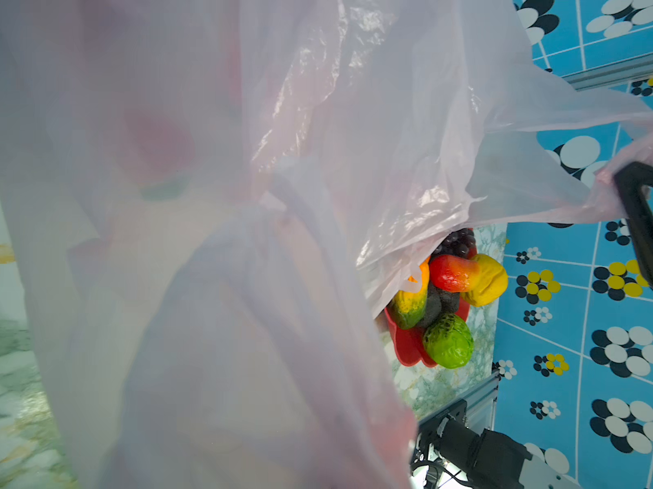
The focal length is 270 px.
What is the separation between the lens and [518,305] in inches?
29.27

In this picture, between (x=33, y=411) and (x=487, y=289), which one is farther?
(x=487, y=289)

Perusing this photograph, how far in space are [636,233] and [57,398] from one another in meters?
0.382

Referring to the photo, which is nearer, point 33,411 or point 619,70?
point 33,411

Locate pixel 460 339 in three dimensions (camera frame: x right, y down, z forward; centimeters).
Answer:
(19.2, 12.6, 38.2)

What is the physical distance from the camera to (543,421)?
2.241 feet

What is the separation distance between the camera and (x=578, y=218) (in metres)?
0.181

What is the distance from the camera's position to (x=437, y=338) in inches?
15.39

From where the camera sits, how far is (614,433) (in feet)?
1.906

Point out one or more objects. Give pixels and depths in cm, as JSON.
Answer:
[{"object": "green ball", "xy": [447, 346], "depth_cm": 38.3}]

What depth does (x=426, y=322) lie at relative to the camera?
1.296 feet

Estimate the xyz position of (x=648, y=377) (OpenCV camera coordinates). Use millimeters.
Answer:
(686, 268, 546)

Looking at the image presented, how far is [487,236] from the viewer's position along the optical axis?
0.639m

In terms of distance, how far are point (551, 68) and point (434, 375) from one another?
0.752m

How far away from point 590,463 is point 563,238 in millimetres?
490

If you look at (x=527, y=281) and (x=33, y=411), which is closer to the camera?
(x=33, y=411)

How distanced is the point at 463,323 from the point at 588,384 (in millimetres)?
512

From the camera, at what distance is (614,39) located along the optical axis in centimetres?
52.0
